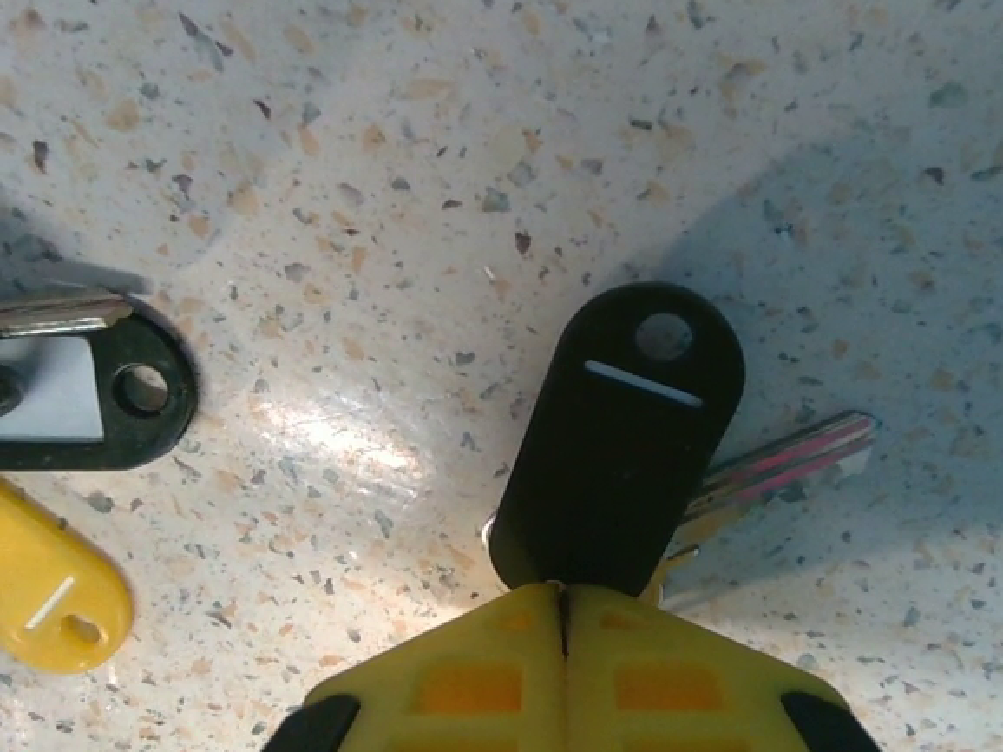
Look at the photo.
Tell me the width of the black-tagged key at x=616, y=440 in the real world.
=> 0.9 in
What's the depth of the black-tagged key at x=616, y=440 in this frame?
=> Maybe 3.3 in.
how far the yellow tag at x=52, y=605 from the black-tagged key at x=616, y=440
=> roughly 3.5 in
